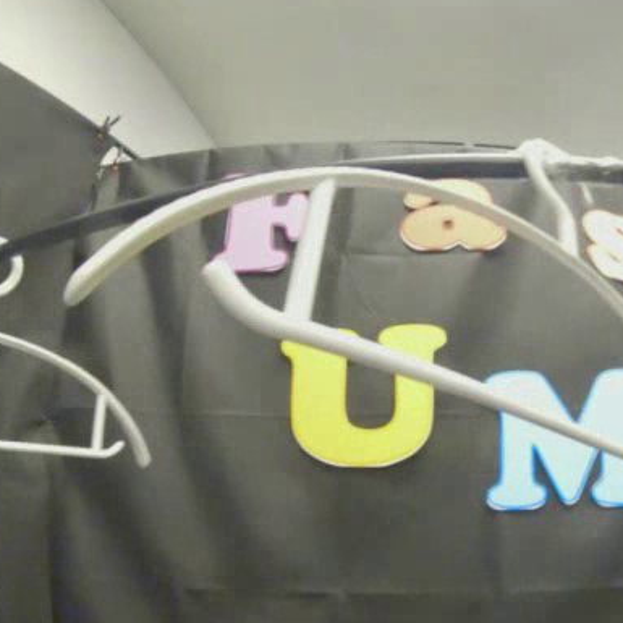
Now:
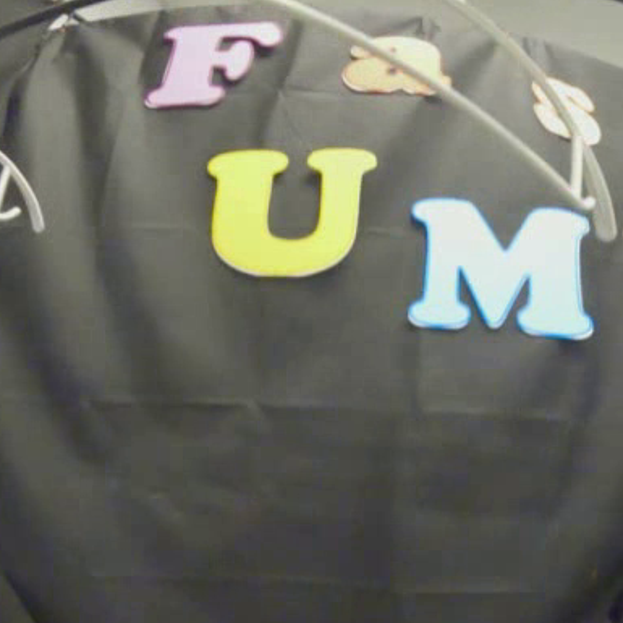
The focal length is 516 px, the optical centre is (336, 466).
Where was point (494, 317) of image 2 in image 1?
[569, 494]
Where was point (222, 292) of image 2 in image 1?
[305, 480]
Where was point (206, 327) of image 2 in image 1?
[291, 516]
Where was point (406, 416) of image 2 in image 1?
[490, 596]
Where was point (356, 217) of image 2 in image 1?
[432, 401]
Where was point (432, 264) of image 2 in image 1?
[507, 445]
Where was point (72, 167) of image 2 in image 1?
[147, 344]
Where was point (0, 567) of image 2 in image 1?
out of view
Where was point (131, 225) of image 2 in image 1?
[214, 413]
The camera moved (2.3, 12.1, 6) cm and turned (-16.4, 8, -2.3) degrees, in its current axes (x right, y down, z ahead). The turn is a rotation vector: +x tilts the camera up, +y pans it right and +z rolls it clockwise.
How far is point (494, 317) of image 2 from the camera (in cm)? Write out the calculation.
Same point in image 1: (569, 494)
Lens distortion: too large to triangulate
Depth by eye: about 96.7 cm
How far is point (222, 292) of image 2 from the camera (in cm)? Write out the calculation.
Same point in image 1: (305, 480)
Lens distortion: too large to triangulate
Depth by eye: about 93.4 cm
